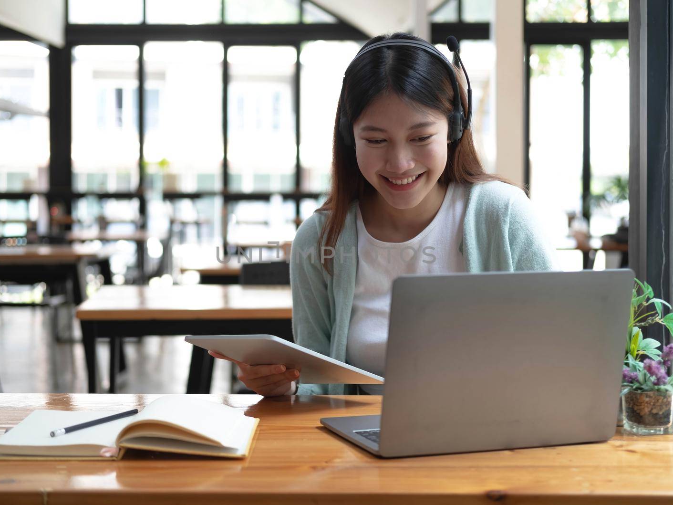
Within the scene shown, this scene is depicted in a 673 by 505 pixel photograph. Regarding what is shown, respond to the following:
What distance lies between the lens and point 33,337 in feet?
19.5

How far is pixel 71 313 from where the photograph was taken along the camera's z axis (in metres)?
5.88

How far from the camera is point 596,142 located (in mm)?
7374

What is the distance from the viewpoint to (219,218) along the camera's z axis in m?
9.76

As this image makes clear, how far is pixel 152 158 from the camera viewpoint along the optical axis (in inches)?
386

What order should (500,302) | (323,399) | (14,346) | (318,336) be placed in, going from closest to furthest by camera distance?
(500,302) < (323,399) < (318,336) < (14,346)

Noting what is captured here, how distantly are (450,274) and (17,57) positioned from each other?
32.3 ft

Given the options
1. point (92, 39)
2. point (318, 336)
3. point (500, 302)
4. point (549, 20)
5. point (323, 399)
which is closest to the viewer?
point (500, 302)

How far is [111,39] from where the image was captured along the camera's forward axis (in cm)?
977

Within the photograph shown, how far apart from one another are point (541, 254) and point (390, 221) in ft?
1.07

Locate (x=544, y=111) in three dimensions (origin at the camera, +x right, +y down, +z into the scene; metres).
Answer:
(1.93, -1.31, 7.04)

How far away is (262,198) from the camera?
31.8 ft

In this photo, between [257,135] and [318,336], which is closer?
[318,336]

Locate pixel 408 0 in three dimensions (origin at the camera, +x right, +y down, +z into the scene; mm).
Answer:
(759, -2654, 7966)

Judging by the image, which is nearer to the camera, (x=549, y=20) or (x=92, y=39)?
(x=549, y=20)

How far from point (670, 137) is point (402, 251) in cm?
62

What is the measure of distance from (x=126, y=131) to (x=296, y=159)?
2254 mm

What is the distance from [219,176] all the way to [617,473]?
9213 mm

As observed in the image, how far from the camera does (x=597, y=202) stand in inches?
289

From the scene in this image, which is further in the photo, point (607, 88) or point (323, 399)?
point (607, 88)

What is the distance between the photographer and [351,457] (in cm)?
97

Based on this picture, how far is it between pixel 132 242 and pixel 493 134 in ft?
18.4

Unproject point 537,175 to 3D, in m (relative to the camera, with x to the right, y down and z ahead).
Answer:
(1.87, -0.71, 7.04)
